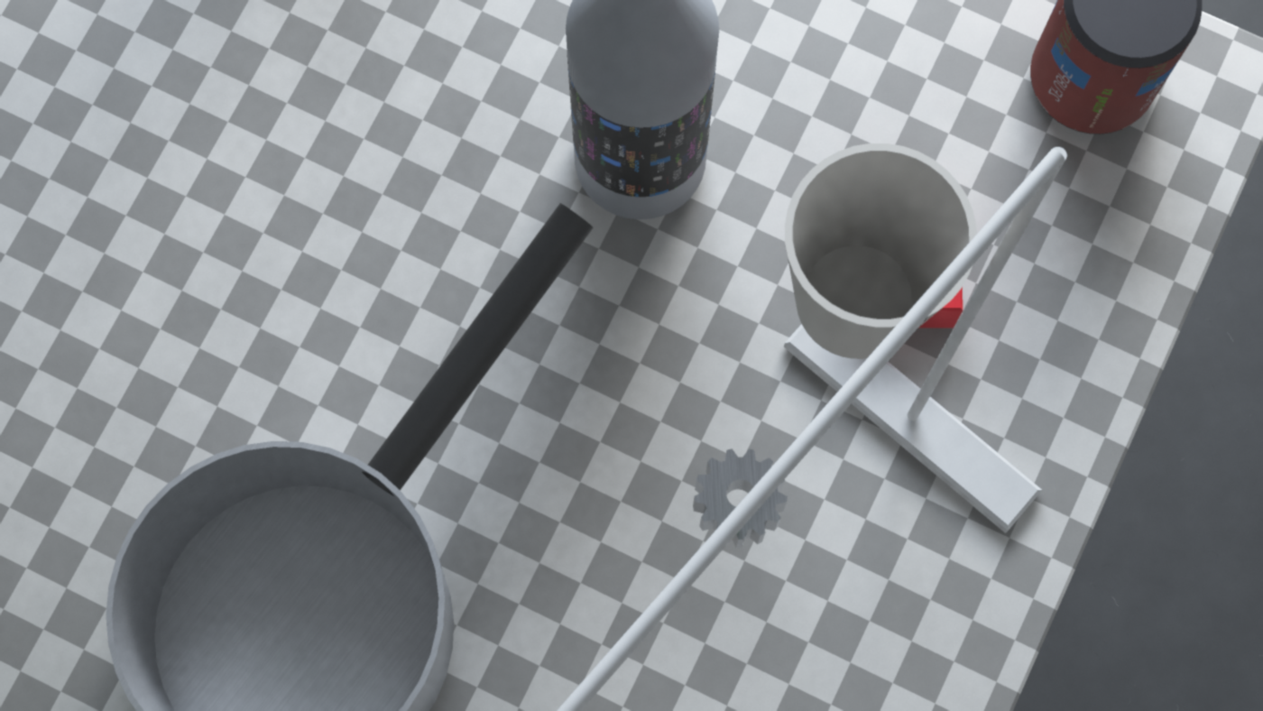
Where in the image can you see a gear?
[736,479]

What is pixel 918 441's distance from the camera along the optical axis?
3.990 ft

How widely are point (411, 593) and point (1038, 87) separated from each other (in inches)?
17.95

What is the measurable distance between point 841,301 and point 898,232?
4.0 cm

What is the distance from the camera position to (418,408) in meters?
1.130

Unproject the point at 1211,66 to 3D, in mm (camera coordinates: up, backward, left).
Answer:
(168, -1284, -337)

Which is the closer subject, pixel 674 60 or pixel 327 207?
pixel 674 60

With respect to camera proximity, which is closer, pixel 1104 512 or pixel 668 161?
pixel 668 161

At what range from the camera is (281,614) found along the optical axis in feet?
3.936

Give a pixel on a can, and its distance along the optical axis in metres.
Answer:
(1109, 59), 1.171 metres

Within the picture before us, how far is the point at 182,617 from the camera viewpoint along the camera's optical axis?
3.935 feet

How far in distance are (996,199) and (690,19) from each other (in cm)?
28.4

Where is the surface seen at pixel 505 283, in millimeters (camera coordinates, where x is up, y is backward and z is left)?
(37, -1132, 64)

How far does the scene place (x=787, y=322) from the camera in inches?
49.04

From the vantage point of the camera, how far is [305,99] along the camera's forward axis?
1.278 meters

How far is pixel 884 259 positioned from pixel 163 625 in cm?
48.9

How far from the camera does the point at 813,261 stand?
918mm

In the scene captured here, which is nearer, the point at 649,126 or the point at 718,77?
the point at 649,126

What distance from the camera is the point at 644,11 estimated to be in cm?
102.9
